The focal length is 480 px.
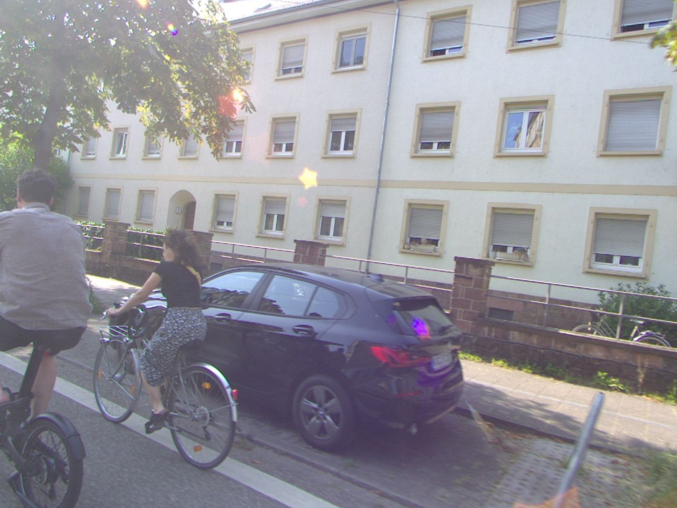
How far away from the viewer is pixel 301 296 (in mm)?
4458

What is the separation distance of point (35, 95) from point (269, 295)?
25.0 feet

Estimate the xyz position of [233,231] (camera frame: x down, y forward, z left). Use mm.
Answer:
(-880, 19794, 4307)

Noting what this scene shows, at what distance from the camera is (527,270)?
44.3ft

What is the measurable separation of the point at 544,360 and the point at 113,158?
23.8 m

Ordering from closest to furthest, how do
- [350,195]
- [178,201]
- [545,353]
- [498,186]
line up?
[545,353], [498,186], [350,195], [178,201]

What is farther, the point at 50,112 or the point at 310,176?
the point at 310,176

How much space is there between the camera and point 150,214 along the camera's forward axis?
22880 mm

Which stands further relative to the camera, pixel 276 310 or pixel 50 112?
pixel 50 112

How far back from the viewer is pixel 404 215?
15.7m

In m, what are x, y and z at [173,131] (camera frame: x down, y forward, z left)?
(-2.32, 9.59, 3.26)

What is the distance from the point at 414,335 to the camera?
405 cm

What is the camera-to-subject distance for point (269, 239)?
61.2 feet

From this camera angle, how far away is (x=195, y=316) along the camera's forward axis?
3.41 metres

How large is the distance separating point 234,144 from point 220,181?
164cm

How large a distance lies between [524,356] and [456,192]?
7951mm

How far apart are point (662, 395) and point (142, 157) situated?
22892mm

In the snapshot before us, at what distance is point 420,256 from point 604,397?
900 centimetres

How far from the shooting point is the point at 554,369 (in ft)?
24.1

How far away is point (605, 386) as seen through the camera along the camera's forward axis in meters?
6.96

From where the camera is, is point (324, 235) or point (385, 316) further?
point (324, 235)

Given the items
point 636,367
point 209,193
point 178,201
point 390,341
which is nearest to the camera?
point 390,341

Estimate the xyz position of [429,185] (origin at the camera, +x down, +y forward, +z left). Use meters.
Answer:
(-2.09, 15.30, -2.88)
